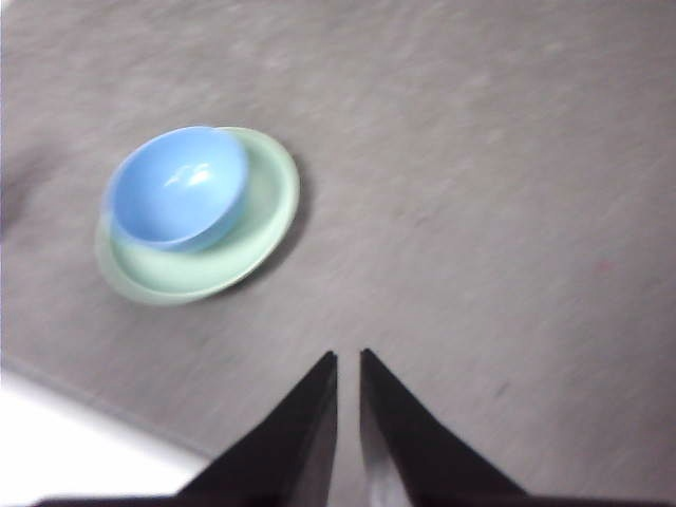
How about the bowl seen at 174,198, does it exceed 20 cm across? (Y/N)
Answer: N
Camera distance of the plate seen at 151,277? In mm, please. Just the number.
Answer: 468
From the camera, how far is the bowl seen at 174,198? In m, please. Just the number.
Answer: 0.494
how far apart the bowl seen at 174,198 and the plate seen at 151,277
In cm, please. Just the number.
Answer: 8.6
